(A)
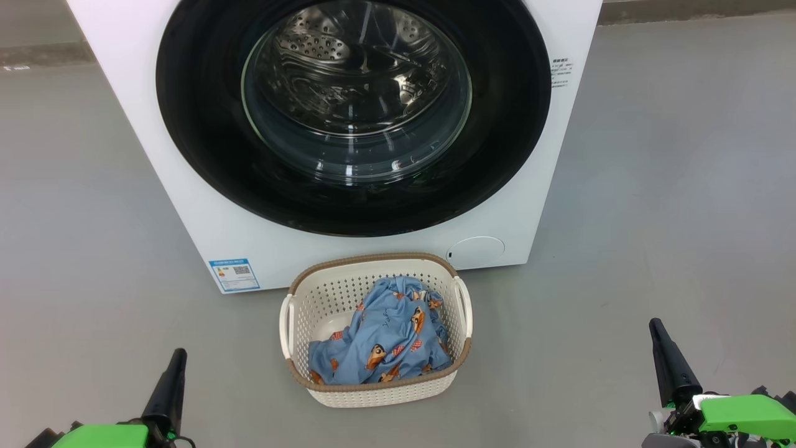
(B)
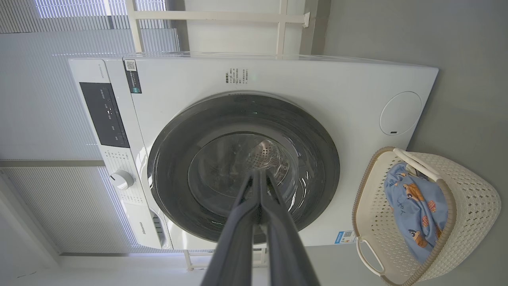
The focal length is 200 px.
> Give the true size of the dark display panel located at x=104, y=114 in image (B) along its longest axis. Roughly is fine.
148 mm
